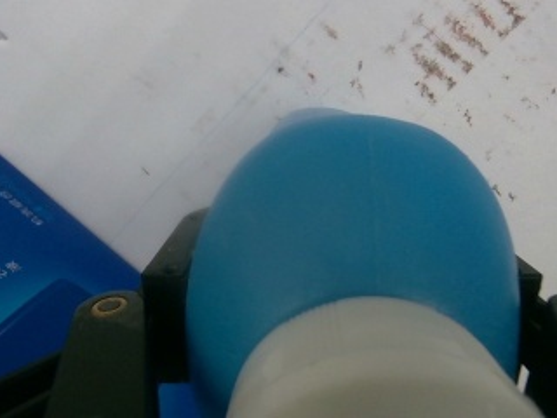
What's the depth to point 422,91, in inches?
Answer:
7.9
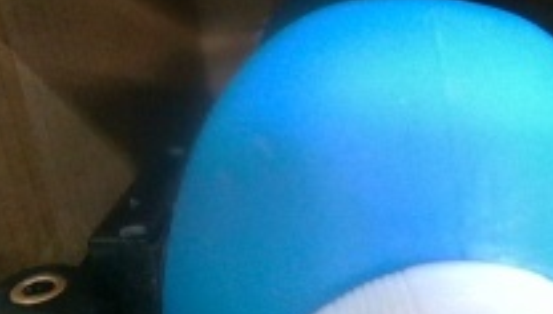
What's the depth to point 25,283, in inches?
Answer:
3.0
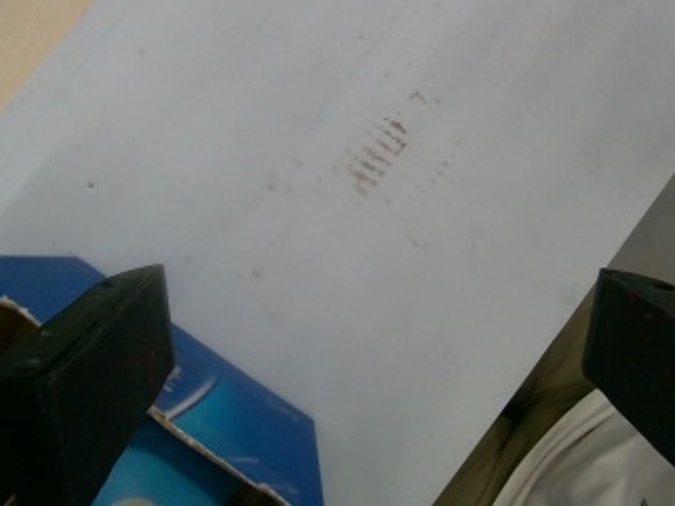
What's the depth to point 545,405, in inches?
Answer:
21.2
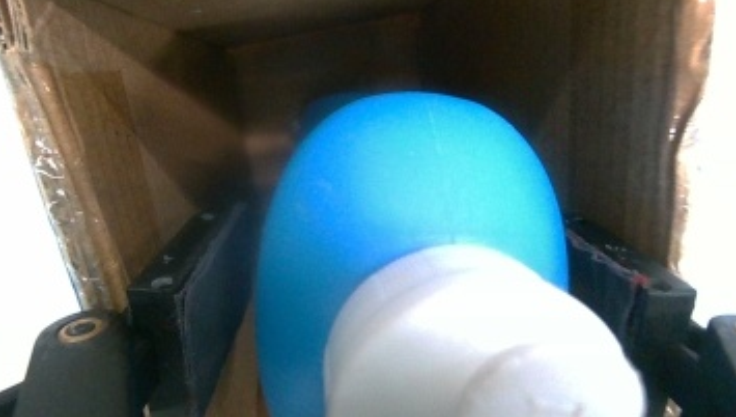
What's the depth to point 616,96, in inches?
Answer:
3.4
